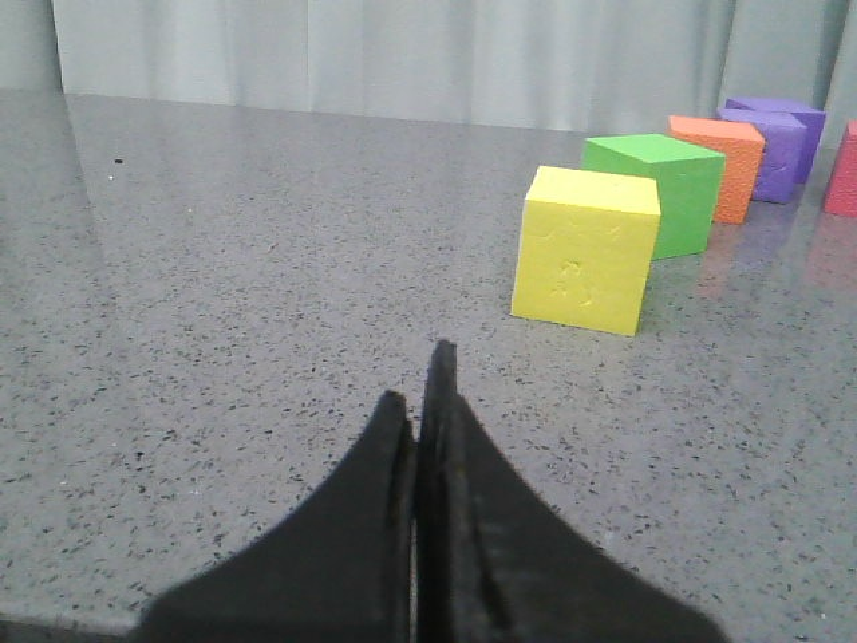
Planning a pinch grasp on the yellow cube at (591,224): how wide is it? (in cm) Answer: 6 centimeters.
